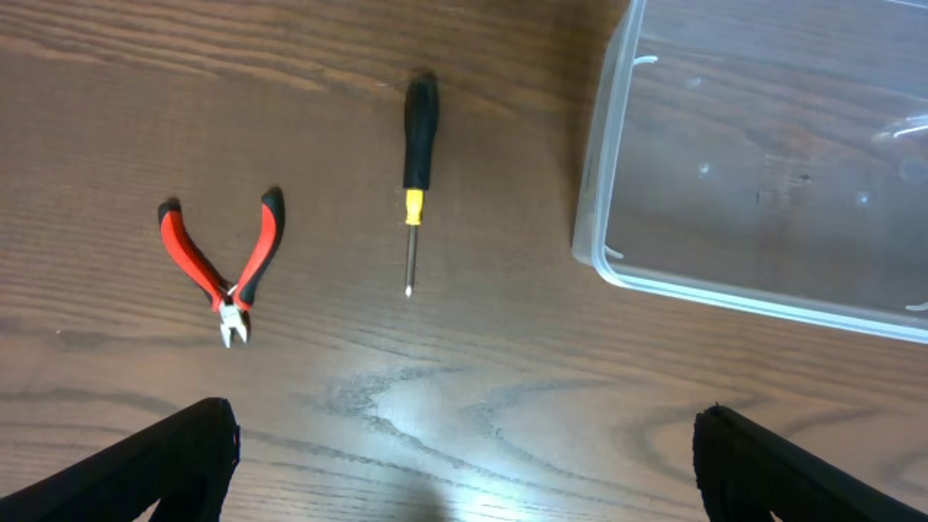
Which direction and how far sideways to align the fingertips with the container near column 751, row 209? Looks like 20.6 centimeters right.
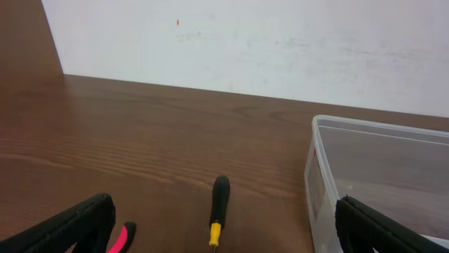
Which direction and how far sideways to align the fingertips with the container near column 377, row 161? Looks like 22.1 centimeters right.
